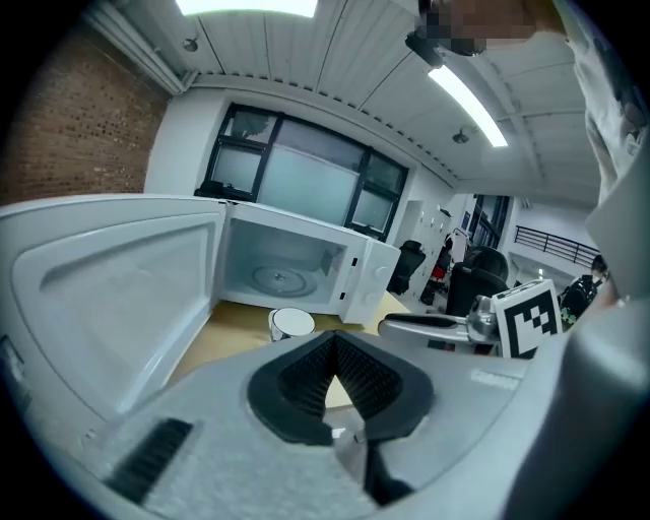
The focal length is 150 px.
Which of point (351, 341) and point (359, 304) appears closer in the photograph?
point (351, 341)

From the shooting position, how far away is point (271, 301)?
37.6 centimetres

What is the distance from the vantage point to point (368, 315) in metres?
0.422

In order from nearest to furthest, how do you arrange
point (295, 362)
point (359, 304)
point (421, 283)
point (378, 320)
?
point (295, 362)
point (359, 304)
point (378, 320)
point (421, 283)

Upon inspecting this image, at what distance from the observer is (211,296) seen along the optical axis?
0.918 feet

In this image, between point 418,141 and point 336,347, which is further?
point 418,141

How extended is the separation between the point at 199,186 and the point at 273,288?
256.3cm

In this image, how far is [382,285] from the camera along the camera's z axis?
398 millimetres

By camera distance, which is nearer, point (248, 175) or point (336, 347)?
point (336, 347)

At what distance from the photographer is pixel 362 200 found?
272.0cm

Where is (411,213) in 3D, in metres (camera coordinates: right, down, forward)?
(1.484, -0.809, 2.458)

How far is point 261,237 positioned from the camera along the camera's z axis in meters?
0.554

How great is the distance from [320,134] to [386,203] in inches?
70.01

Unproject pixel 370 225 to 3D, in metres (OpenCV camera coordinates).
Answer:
(0.830, -0.657, 2.912)

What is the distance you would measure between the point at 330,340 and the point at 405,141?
3.291 metres

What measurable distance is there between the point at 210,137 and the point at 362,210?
9.259ft

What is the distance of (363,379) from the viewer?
75 mm

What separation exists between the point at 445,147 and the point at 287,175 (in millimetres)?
2747

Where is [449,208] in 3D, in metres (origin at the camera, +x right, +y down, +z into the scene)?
(2.802, -1.172, 2.900)

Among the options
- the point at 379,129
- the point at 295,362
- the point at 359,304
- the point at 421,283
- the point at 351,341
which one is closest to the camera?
the point at 295,362

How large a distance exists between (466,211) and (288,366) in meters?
4.727

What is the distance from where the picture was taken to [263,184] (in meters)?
2.229

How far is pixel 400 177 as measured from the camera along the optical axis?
274.5 cm
